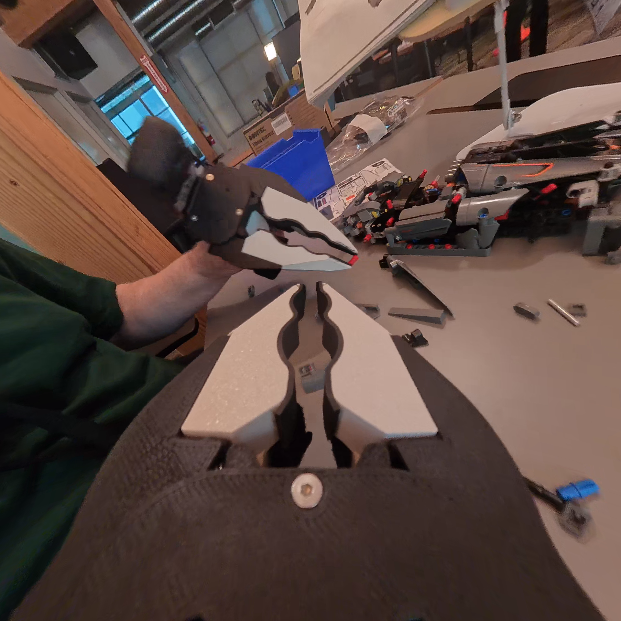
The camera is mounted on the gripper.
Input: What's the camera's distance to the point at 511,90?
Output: Roughly 44.3 centimeters.
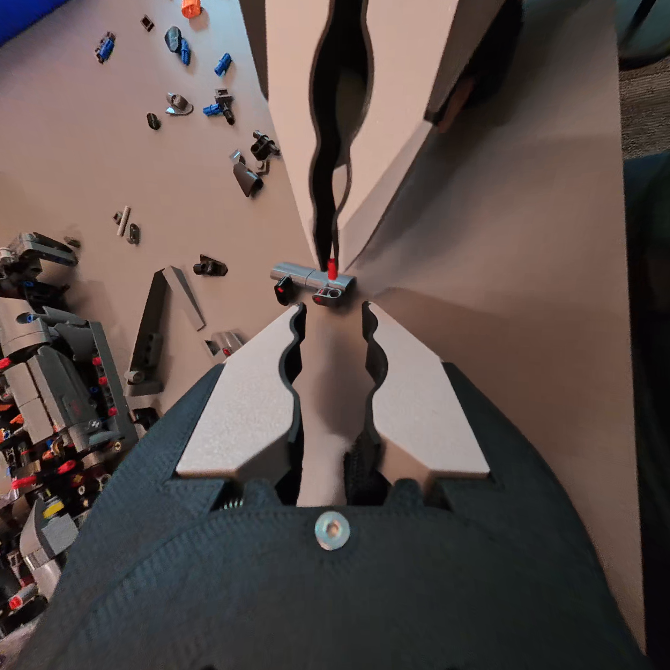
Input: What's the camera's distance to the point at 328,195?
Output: Roughly 11.9 centimeters.
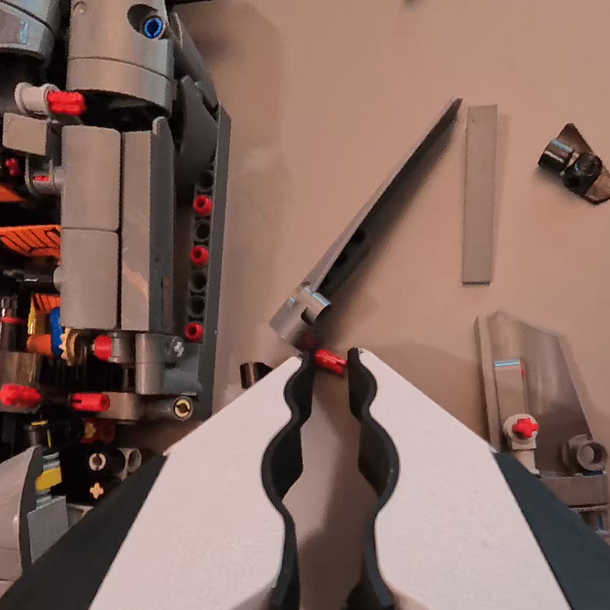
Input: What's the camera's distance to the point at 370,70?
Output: Roughly 17.6 centimeters.
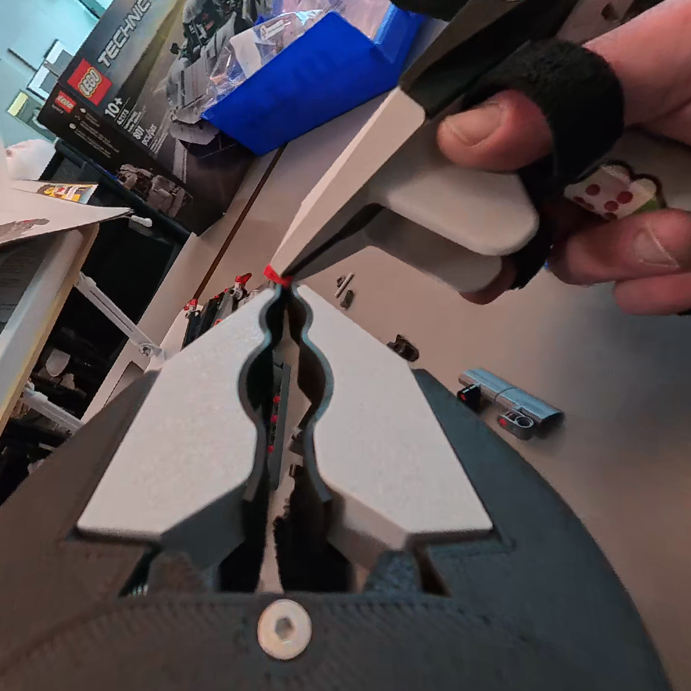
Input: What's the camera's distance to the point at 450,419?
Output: Roughly 8.7 centimeters.
